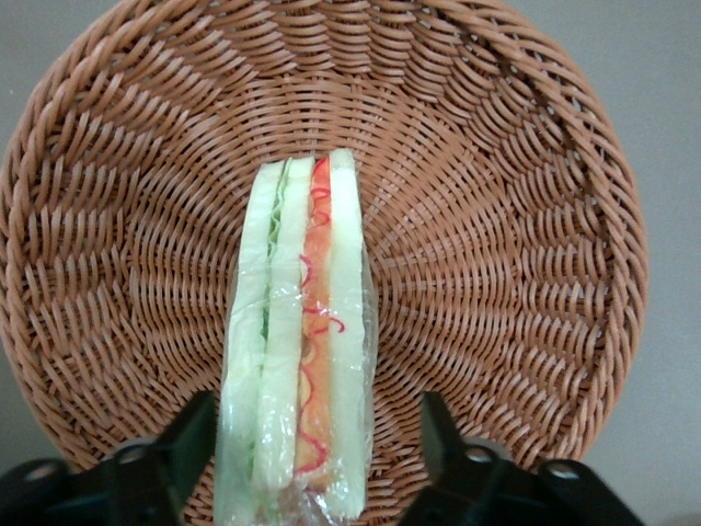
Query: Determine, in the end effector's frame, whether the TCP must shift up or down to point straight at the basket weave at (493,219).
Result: Up.
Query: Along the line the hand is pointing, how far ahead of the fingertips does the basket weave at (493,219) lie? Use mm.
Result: 70 mm.
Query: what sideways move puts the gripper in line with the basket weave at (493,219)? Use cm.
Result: 8.6 cm to the right.
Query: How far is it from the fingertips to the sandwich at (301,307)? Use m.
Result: 0.042 m.
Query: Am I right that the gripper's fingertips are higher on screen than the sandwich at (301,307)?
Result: No.
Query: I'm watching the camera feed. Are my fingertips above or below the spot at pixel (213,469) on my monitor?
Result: Above.
